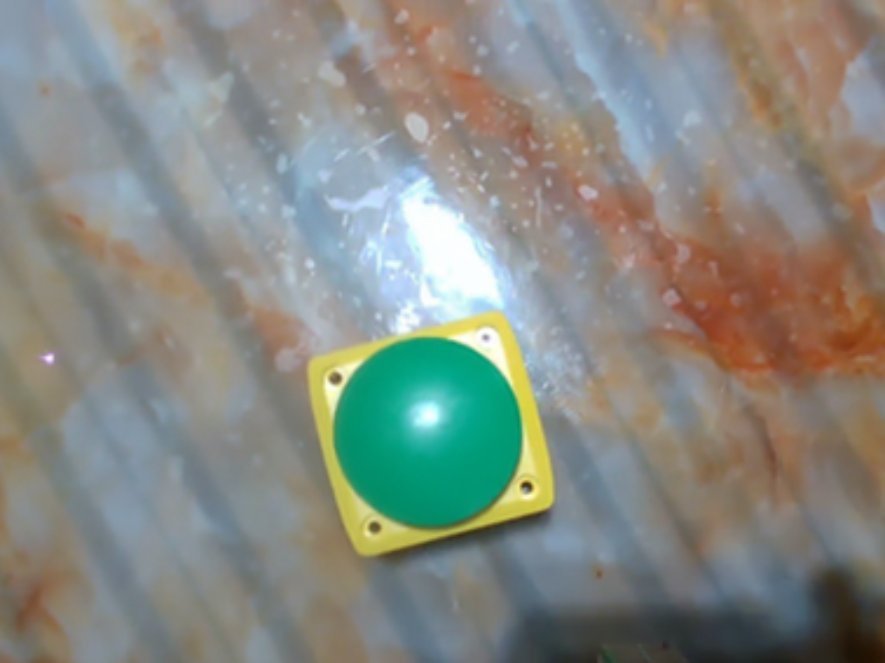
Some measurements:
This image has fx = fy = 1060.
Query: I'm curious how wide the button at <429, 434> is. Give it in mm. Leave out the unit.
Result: 58
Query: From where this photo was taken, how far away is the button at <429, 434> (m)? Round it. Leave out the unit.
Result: 0.33
